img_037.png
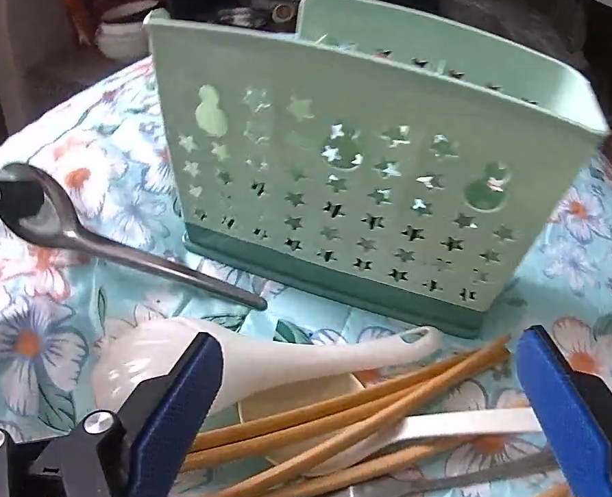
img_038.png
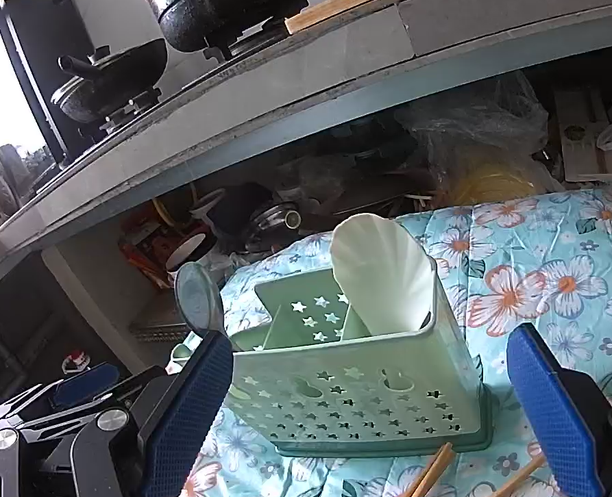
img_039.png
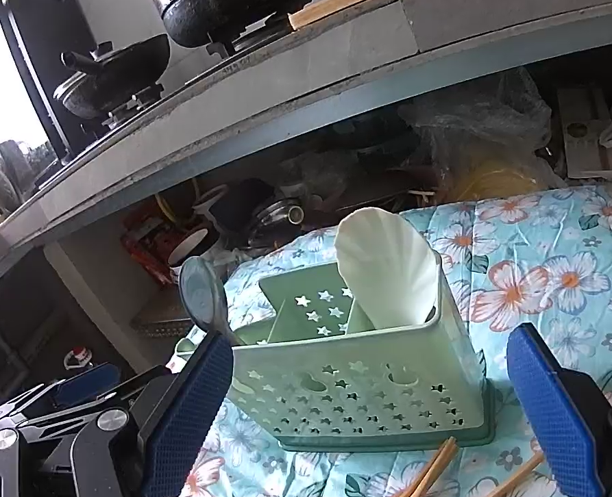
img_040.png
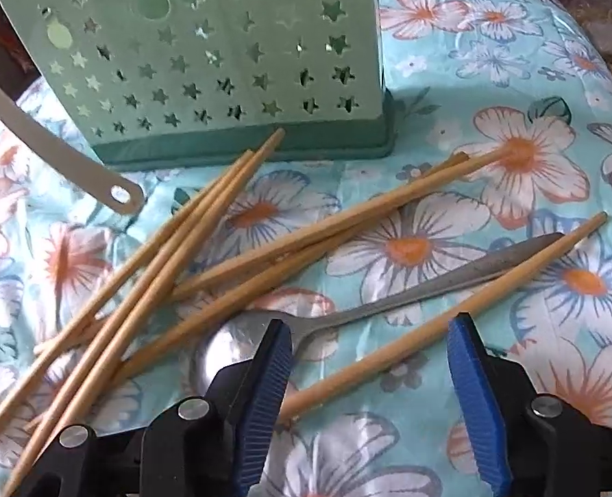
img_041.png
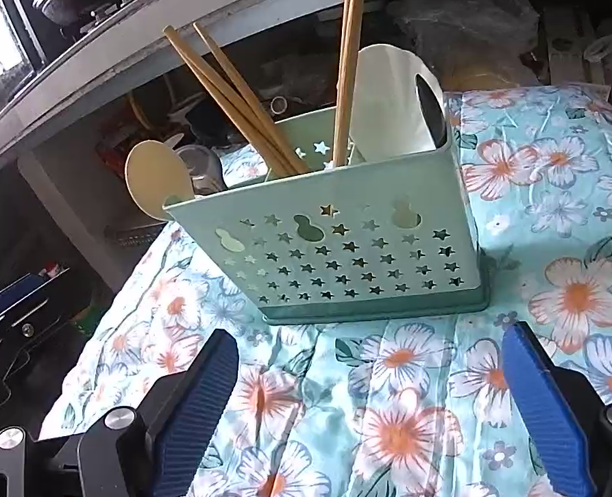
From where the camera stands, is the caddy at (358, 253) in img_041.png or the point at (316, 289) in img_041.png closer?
The caddy at (358, 253) in img_041.png.
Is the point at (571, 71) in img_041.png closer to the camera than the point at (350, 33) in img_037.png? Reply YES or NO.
NO.
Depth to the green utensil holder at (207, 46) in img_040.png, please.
16.4 centimetres.
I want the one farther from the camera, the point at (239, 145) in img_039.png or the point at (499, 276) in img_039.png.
The point at (239, 145) in img_039.png.
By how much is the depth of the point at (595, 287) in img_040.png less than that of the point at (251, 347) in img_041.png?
20.0 centimetres.
